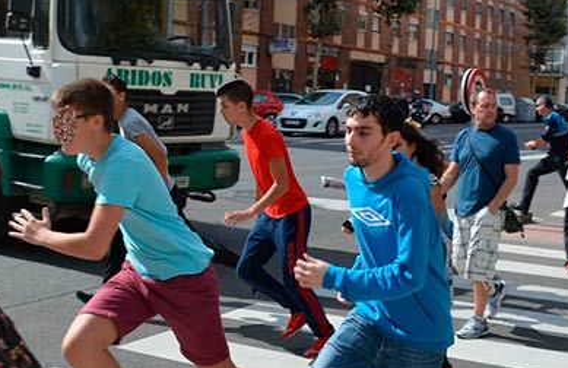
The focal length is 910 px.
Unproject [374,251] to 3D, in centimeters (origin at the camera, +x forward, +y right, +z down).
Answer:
(328, 33, 24)

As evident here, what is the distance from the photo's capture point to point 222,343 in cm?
385

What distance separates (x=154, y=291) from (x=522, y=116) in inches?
2108

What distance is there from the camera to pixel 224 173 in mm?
9500

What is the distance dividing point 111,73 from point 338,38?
138ft

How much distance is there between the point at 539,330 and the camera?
6635 millimetres

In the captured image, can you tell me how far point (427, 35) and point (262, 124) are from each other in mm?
55680

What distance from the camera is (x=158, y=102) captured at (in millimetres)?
8823

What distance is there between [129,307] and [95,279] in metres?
4.34

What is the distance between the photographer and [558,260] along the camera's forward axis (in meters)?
9.72

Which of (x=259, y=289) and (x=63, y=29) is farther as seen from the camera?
(x=63, y=29)

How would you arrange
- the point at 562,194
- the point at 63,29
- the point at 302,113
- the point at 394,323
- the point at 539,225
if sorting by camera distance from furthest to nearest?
the point at 302,113 → the point at 562,194 → the point at 539,225 → the point at 63,29 → the point at 394,323

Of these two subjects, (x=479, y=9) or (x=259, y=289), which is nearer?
(x=259, y=289)

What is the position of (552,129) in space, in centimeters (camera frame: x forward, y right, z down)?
(1171, 354, -72)

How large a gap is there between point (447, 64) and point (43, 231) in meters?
61.6

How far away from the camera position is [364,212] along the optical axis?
3297 millimetres

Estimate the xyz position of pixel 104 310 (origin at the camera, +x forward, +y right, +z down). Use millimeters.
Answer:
(3712, -706, 497)

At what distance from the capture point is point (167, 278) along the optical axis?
3779 millimetres

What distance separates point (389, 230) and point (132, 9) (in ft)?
20.1

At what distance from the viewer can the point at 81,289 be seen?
7589 mm

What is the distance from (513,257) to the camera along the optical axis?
9832 mm

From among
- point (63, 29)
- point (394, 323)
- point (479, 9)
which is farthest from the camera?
point (479, 9)

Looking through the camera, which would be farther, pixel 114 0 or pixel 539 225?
pixel 539 225
